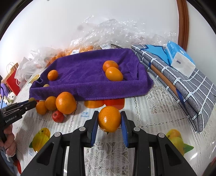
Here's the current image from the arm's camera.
To pick up the orange @ x=109, y=118, how wide is it across? [inches] Digits only. 1.1
Where along the depth axis is the orange @ x=109, y=118, counting from the camera? [inches] Digits only. 3.7
